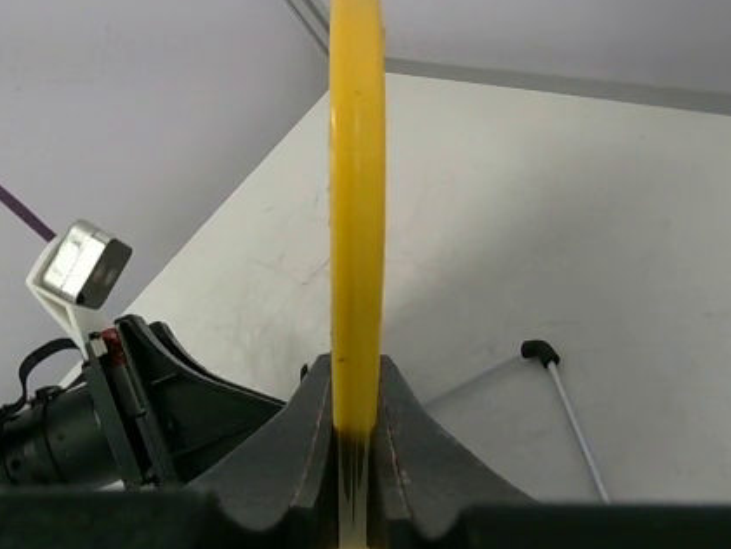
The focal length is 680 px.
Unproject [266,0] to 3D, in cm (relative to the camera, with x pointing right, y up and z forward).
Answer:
(-12.1, 33.3, 83.1)

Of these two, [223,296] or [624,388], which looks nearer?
[624,388]

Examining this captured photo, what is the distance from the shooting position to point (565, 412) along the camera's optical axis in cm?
38.1

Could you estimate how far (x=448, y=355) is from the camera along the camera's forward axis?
0.459m

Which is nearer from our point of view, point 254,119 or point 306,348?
point 306,348

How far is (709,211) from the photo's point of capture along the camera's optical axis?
1.338ft

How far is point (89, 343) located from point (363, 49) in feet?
0.993

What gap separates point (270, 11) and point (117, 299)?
1.331ft

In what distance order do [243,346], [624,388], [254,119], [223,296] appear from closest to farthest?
[624,388], [243,346], [223,296], [254,119]

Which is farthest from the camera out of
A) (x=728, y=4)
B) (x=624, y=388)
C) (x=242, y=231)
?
(x=242, y=231)

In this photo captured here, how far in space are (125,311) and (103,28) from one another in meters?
0.321

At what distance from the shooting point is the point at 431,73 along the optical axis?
730 millimetres

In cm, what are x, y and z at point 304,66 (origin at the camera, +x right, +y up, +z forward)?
(-7.9, 26.8, 88.2)

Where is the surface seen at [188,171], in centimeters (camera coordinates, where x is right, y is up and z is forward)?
(-22.1, 12.9, 84.8)

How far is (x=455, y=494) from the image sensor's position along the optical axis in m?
0.074

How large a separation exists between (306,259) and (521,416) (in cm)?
29.9

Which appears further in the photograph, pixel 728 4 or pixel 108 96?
pixel 108 96

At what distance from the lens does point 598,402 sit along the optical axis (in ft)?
1.227

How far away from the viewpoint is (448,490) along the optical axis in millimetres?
76

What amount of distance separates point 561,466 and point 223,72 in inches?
25.55

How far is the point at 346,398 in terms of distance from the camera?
9.5 cm

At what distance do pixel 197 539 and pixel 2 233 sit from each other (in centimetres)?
83.8

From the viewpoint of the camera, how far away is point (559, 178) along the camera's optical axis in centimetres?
50.4
